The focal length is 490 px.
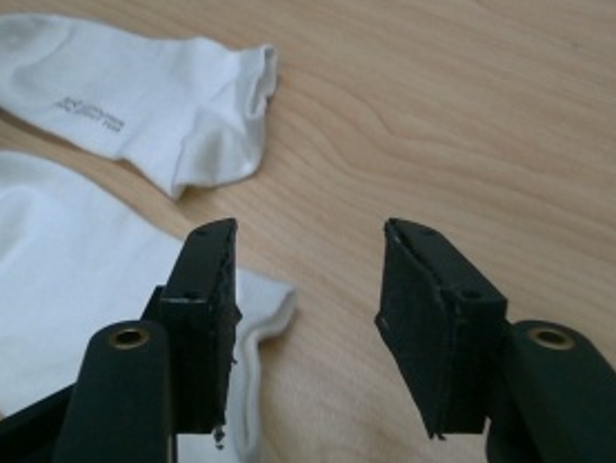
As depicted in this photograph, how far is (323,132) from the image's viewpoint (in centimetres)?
20.9

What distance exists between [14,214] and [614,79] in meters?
0.258

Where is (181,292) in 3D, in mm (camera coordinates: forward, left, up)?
(72, 19, -9)

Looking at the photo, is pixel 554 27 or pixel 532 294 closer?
pixel 532 294

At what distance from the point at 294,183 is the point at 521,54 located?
5.02 inches

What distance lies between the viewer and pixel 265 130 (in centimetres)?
21.2

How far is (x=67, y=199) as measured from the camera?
7.38 inches

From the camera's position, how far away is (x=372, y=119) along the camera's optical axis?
212mm

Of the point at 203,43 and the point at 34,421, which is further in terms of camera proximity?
the point at 203,43

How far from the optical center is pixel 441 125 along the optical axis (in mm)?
207

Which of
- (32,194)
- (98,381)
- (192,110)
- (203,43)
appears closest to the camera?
(98,381)

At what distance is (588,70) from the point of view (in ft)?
0.726

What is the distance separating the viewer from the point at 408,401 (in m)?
0.142

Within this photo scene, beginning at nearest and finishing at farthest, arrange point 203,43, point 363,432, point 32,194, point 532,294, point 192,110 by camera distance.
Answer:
point 363,432, point 532,294, point 32,194, point 192,110, point 203,43

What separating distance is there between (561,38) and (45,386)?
0.854ft

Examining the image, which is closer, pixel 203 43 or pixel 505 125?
pixel 505 125

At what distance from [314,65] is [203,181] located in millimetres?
89

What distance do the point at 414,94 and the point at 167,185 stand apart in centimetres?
11.6

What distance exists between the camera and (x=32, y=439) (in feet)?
0.192

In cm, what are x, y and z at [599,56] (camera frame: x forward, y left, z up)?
(22.6, -13.0, 7.9)

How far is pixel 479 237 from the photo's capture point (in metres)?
0.173

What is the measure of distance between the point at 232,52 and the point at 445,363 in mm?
201

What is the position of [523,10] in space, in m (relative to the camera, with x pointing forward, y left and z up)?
(0.251, -0.108, 0.112)
